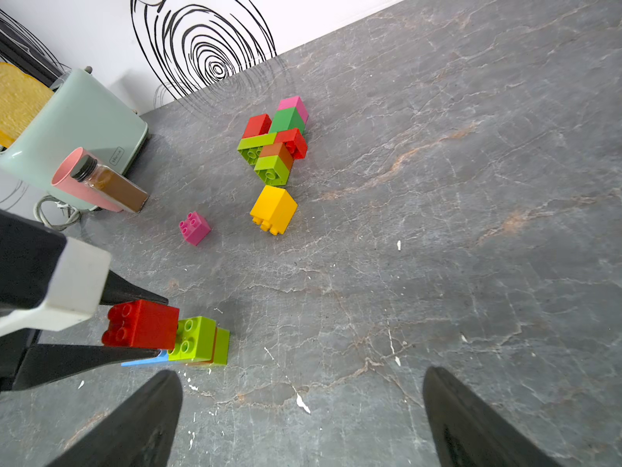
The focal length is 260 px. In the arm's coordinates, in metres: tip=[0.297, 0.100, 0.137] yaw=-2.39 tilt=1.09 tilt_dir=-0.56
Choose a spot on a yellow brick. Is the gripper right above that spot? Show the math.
Yellow brick: pixel (274, 209)
Where the gripper would land: (379, 397)
Gap right in the picture ≈ -0.082 m
Gap up in the picture ≈ 0.163 m
Picture right, in the arm's axes = (cos(yaw), sin(yaw)) = (cos(-2.39), sin(-2.39)) = (-0.731, -0.683)
Picture up, in the arm's axes = (-sin(yaw), cos(yaw)) = (0.683, -0.731)
Move = gap right × picture right + gap up × picture up = -0.082 × (-0.731, -0.683) + 0.163 × (0.683, -0.731) = (0.171, -0.063) m
New position = tip + move = (0.297, 0.100) + (0.171, -0.063) = (0.468, 0.037) m
Distance to move = √(0.171² + (-0.063)²) = 0.182 m
Lined up (within 0.02 m)? 0.182 ≥ 0.02, so no
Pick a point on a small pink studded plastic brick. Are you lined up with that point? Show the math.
Small pink studded plastic brick: pixel (193, 227)
Where the gripper would land: (379, 397)
Gap right in the picture ≈ -0.220 m
Gap up in the picture ≈ 0.186 m
Picture right, in the arm's axes = (cos(yaw), sin(yaw)) = (cos(-2.39), sin(-2.39)) = (-0.731, -0.683)
Picture up, in the arm's axes = (-sin(yaw), cos(yaw)) = (0.683, -0.731)
Move = gap right × picture right + gap up × picture up = -0.220 × (-0.731, -0.683) + 0.186 × (0.683, -0.731) = (0.288, 0.014) m
New position = tip + move = (0.297, 0.100) + (0.288, 0.014) = (0.585, 0.114) m
Distance to move = √(0.288² + 0.014²) = 0.288 m
Lined up (within 0.02 m)? 0.288 ≥ 0.02, so no
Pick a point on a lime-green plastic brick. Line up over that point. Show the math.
Lime-green plastic brick: pixel (196, 329)
Where the gripper would land: (379, 397)
Gap right in the picture ≈ -0.138 m
Gap up in the picture ≈ 0.046 m
Picture right, in the arm's axes = (cos(yaw), sin(yaw)) = (cos(-2.39), sin(-2.39)) = (-0.731, -0.683)
Picture up, in the arm's axes = (-sin(yaw), cos(yaw)) = (0.683, -0.731)
Move = gap right × picture right + gap up × picture up = -0.138 × (-0.731, -0.683) + 0.046 × (0.683, -0.731) = (0.132, 0.061) m
New position = tip + move = (0.297, 0.100) + (0.132, 0.061) = (0.429, 0.161) m
Distance to move = √(0.132² + 0.061²) = 0.145 m
Lined up to begin with (within 0.02 m)? 0.145 ≥ 0.02, so no
